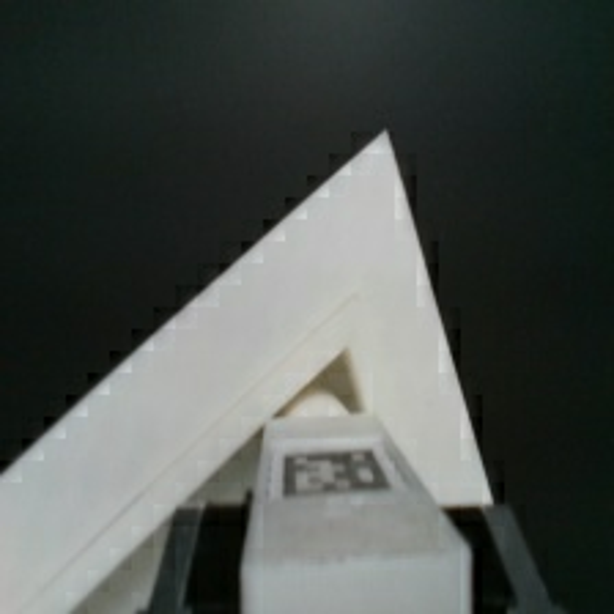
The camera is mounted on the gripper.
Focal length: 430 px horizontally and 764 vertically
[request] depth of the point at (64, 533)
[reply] about 11.9 cm
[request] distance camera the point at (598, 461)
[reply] about 16.4 cm
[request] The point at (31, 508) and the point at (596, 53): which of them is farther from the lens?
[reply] the point at (596, 53)
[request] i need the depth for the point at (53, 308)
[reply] about 14.6 cm
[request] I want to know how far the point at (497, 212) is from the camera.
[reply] about 15.9 cm
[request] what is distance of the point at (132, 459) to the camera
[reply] about 12.0 cm
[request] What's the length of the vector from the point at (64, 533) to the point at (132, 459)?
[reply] about 2.2 cm
